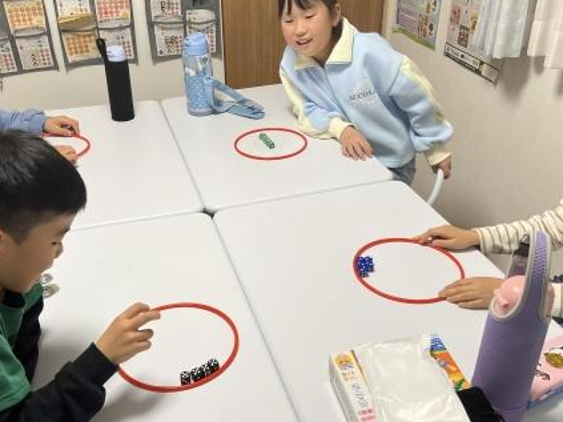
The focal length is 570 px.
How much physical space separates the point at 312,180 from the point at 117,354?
790mm

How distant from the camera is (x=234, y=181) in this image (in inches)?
57.4

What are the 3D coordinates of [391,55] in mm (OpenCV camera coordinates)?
(317, -448, 1673)

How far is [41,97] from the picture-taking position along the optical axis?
7.69 ft

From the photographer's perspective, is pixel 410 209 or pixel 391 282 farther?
pixel 410 209

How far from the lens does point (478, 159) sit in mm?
2135

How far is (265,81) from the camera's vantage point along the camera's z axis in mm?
2568

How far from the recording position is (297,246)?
3.89 ft

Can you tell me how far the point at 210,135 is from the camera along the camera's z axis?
5.72 ft

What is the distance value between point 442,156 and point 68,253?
43.5 inches

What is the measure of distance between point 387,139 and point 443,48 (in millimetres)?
667

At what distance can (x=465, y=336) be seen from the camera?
3.16 feet

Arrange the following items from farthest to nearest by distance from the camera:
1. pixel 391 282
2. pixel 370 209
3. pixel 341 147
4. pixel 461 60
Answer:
pixel 461 60 → pixel 341 147 → pixel 370 209 → pixel 391 282

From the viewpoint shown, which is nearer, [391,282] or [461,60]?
[391,282]

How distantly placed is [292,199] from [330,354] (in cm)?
52

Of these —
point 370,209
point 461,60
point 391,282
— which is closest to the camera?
point 391,282

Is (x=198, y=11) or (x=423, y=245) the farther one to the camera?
(x=198, y=11)

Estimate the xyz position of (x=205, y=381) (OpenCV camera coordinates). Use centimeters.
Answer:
(-12, 26, 86)

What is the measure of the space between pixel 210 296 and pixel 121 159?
2.35ft

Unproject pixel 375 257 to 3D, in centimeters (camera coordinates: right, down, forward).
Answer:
(19, 10, 117)

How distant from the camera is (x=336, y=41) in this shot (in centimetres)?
177

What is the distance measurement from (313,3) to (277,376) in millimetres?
1155

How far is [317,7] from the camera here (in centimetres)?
166
